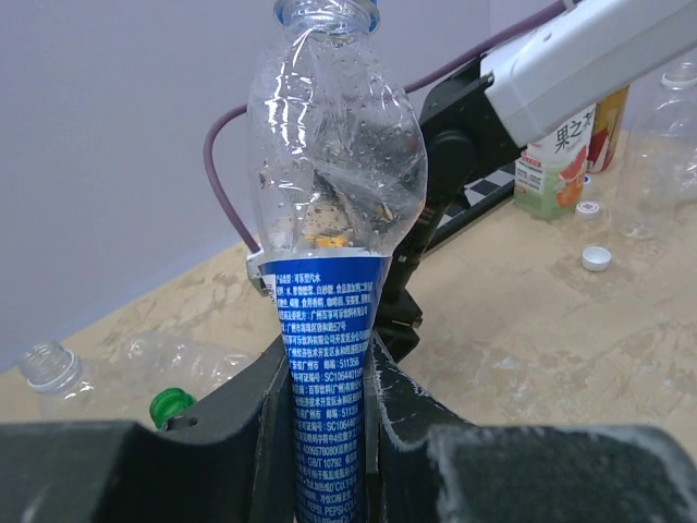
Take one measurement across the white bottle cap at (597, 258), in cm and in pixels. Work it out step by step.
Real size: about 3.3 cm
Opposite edges: (582, 258), (611, 258)
Apparent size = 611 - 582 = 29 px
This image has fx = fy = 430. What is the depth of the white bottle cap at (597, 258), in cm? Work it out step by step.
Distance = focal length * real size / apparent size = 430 * 3.3 / 29 = 48.9 cm
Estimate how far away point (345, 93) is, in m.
0.109
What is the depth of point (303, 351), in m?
0.102
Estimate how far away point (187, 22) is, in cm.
57.2
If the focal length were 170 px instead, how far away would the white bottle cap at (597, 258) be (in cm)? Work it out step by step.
Distance = focal length * real size / apparent size = 170 * 3.3 / 29 = 19.3 cm
